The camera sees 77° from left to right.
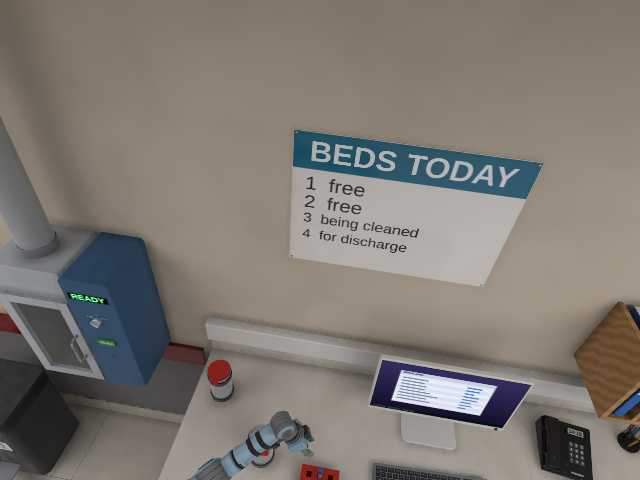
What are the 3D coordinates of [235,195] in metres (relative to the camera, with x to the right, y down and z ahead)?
(-0.279, -0.147, 1.322)

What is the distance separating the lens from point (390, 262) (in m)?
1.41

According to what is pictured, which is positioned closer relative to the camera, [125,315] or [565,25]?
[565,25]

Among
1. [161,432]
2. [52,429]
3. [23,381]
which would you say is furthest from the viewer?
[161,432]

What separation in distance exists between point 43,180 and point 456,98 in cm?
138.0

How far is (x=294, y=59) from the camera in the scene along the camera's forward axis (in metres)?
1.02

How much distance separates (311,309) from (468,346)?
662 mm

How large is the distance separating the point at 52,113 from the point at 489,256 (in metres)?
1.45

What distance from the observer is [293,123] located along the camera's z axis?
44.54 inches

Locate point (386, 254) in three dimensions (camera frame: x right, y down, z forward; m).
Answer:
(0.230, 0.050, 1.385)

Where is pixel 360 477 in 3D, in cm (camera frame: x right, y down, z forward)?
(15.3, 90.0, 151.6)

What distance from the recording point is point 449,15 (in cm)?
91.0

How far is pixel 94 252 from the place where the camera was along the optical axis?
1.43 meters

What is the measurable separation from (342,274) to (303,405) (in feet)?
2.11

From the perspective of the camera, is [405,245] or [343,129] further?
[405,245]

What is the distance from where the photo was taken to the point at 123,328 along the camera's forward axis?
1466 mm

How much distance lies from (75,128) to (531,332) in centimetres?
174.8

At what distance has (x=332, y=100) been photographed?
1073mm

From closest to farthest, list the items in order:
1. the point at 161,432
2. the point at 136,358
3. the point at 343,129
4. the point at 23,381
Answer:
the point at 343,129 → the point at 136,358 → the point at 23,381 → the point at 161,432

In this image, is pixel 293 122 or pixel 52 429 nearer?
pixel 293 122

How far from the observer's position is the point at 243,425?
1.63m

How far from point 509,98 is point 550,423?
135.3 centimetres

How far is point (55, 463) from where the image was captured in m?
2.27
